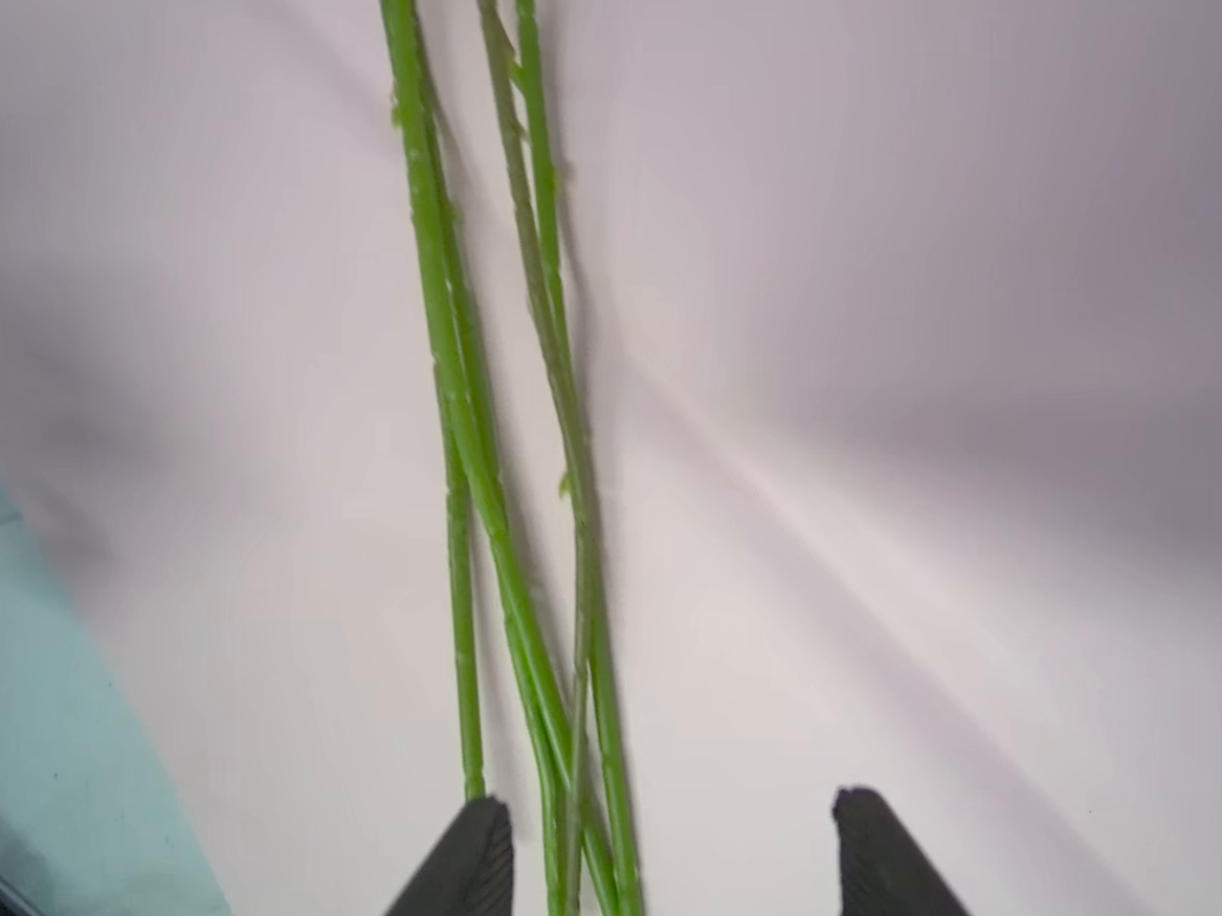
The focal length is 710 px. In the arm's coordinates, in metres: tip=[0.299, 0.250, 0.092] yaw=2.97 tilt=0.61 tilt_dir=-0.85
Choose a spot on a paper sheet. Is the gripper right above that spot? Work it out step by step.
Paper sheet: at (1127, 195)
Going straight down, the gripper lands at: (813, 638)
Error right in the image ≈ 0.054 m
Error up in the image ≈ 0.086 m
Image right, in the arm's axes = (cos(yaw), sin(yaw)) = (cos(2.97), sin(2.97)) = (-0.985, 0.171)
Image up, in the arm's axes = (-sin(yaw), cos(yaw)) = (-0.171, -0.985)
Move = error right × image right + error up × image up = 0.054 × (-0.985, 0.171) + 0.086 × (-0.171, -0.985) = (-0.068, -0.075) m
New position = tip + move = (0.299, 0.250) + (-0.068, -0.075) = (0.231, 0.175) m
Length of the move = √((-0.068)² + (-0.075)²) = 0.101 m
Lined up (within 0.02 m)? 0.101 ≥ 0.02, so no
